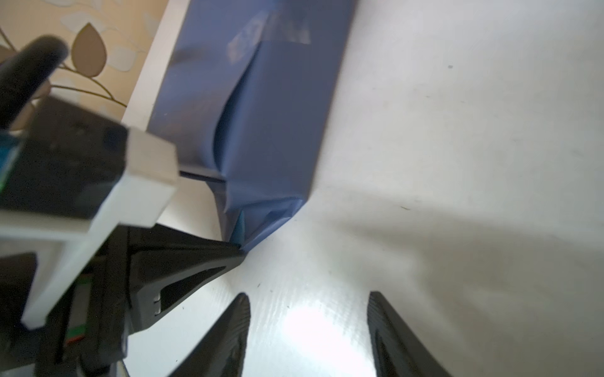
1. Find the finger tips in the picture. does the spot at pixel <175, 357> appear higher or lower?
The spot at pixel <175, 357> is lower in the picture.
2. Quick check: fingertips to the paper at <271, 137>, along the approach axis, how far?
Looks like 6 cm.
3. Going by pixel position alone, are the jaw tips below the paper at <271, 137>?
Yes.
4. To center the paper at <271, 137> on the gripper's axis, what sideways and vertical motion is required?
It's 2 cm left and 5 cm up in the gripper's frame.
